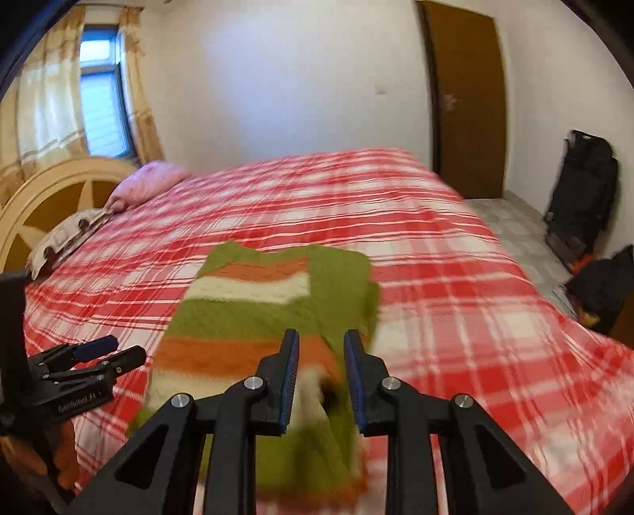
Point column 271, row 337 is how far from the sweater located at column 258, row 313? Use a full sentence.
Taking depth into account, the sweater located at column 258, row 313 and point column 271, row 337 are 3.2 centimetres apart.
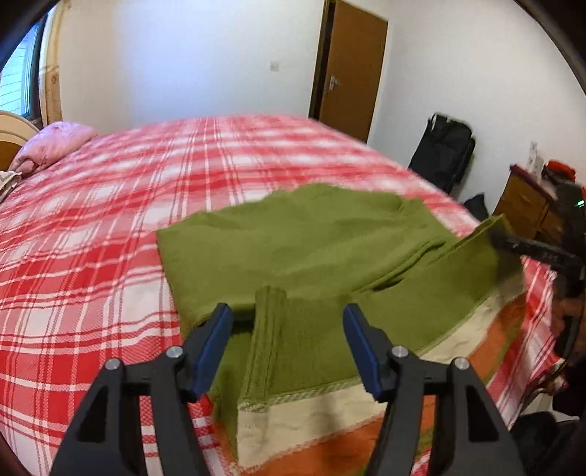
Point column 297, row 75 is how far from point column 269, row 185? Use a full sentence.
Taking depth into account, point column 269, row 185 and point column 297, row 75 are 216.6 centimetres apart.
